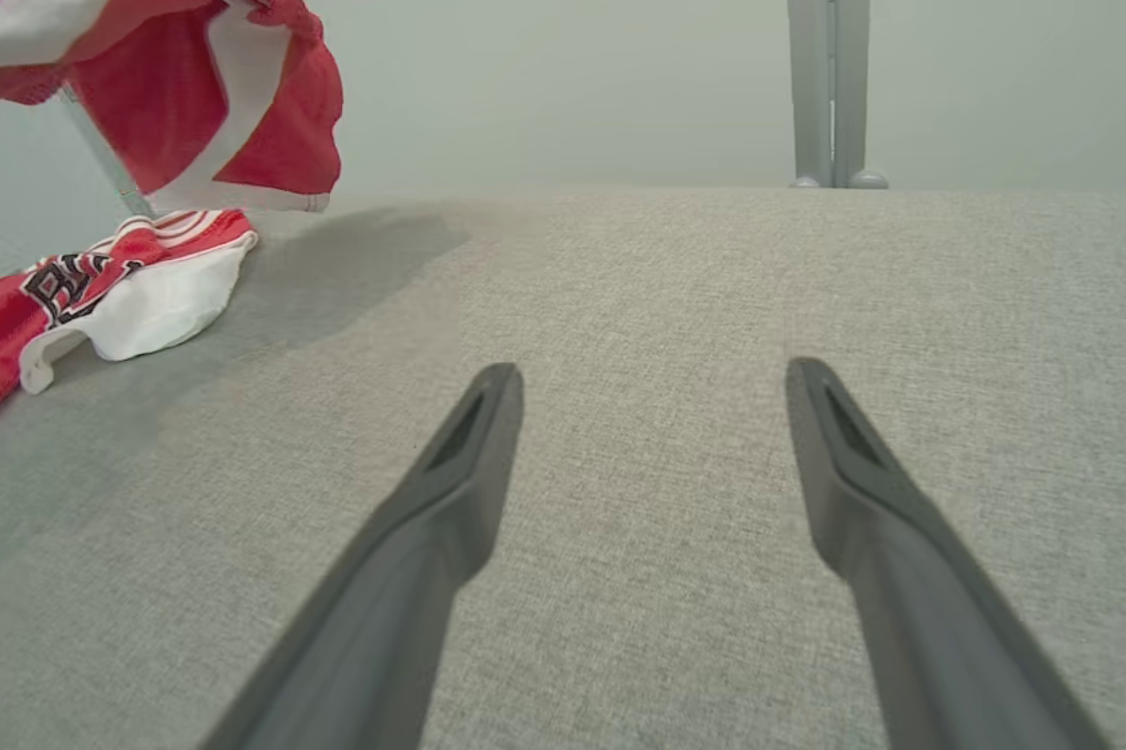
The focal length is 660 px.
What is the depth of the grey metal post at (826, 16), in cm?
60.4
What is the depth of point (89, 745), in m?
0.186
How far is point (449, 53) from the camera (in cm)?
80.2
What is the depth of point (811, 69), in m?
0.658
